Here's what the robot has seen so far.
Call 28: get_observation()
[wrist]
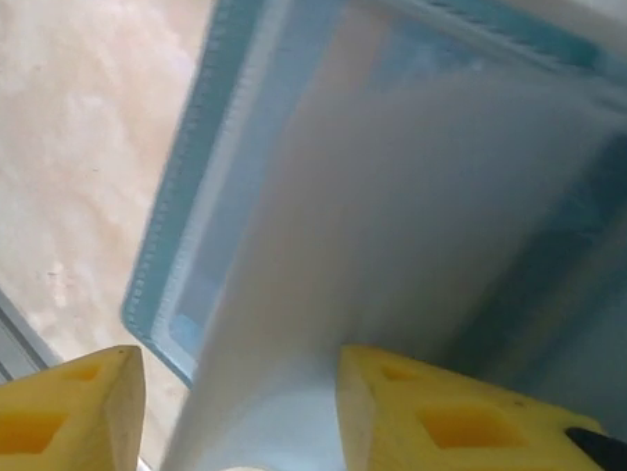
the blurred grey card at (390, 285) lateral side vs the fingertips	right
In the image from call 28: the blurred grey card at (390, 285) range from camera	3.5 inches
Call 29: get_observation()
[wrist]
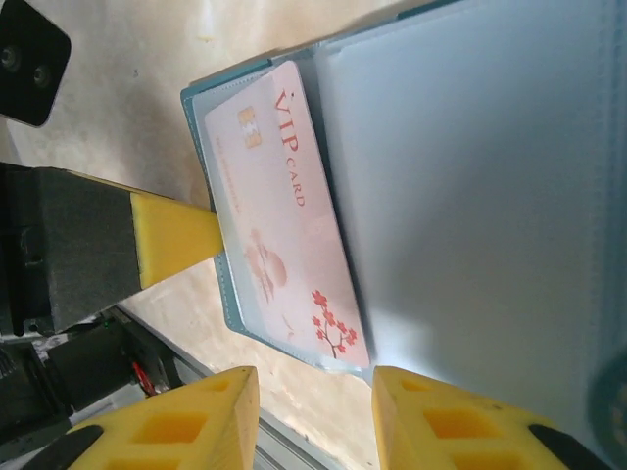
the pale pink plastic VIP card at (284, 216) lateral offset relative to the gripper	0.4 inches to the left
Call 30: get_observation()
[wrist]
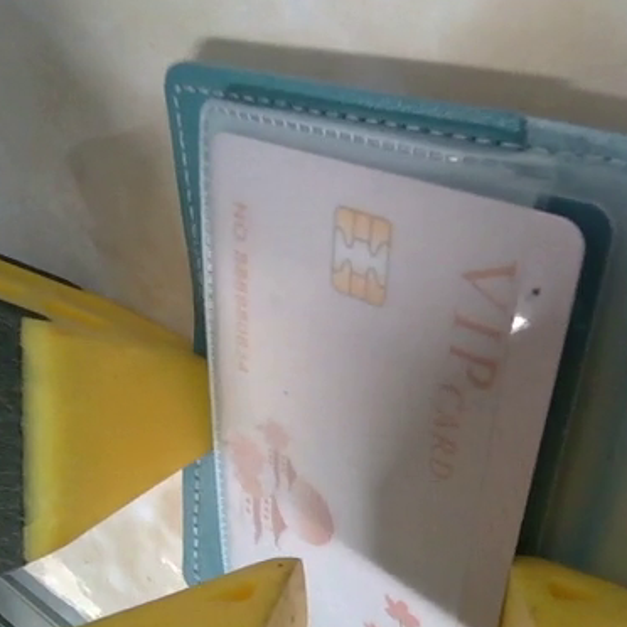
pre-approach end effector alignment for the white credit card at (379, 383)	0.1 inches to the left, then 1.1 inches up
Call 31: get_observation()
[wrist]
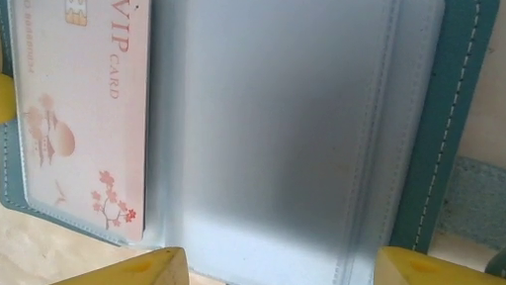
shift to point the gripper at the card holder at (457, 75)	1.7 inches to the right, then 1.6 inches up
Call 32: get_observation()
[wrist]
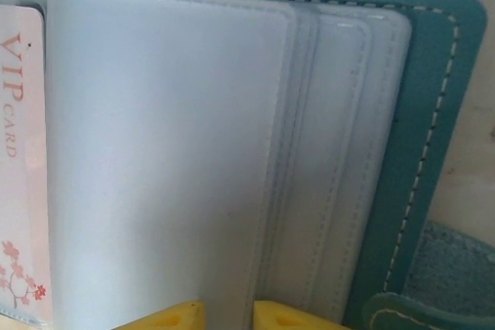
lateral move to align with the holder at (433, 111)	1.4 inches to the right
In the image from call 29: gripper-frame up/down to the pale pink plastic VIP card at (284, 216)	1.1 inches up
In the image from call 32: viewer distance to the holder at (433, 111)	2.7 inches
